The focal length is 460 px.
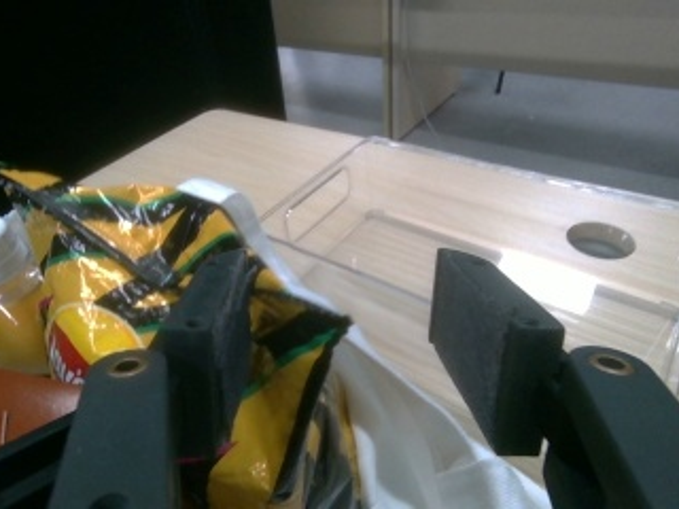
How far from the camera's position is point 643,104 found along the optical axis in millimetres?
1920

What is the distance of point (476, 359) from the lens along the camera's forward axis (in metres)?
0.085

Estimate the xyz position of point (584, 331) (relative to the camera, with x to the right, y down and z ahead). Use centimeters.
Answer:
(16.5, 5.2, 32.6)

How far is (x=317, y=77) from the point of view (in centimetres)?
245.3

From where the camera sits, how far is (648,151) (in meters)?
1.662

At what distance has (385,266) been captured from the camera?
1.278ft

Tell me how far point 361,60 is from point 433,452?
8.745ft

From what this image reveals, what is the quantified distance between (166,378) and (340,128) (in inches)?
78.58

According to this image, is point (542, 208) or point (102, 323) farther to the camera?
point (542, 208)

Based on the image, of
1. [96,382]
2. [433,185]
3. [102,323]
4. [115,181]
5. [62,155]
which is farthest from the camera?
[62,155]

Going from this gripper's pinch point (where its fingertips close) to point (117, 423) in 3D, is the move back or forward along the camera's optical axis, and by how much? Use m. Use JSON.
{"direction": "back", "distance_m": 0.060}

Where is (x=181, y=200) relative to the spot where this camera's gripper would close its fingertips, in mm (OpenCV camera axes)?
(-52, -25, 36)

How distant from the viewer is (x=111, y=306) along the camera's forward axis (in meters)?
0.126

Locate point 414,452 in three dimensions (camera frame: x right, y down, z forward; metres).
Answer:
(0.028, 0.074, 0.174)

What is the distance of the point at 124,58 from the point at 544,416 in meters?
1.500

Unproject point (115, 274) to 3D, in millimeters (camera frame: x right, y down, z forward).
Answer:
(-68, 6, 134)

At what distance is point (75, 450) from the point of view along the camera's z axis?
0.159ft

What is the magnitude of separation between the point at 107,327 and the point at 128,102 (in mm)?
1430

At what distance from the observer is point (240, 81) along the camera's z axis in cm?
145.6

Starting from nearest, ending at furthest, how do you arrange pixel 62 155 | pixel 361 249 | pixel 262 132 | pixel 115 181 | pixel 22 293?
1. pixel 22 293
2. pixel 361 249
3. pixel 115 181
4. pixel 262 132
5. pixel 62 155

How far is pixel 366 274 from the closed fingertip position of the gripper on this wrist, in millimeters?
273

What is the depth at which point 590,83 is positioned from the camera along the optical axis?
210.6cm

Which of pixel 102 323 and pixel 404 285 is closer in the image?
pixel 102 323

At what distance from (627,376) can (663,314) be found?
32.2 cm

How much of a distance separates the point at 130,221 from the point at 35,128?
1291 mm

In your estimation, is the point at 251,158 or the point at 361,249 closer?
the point at 361,249

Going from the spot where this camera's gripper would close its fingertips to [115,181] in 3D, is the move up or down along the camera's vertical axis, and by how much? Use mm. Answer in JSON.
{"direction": "up", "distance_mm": 96}
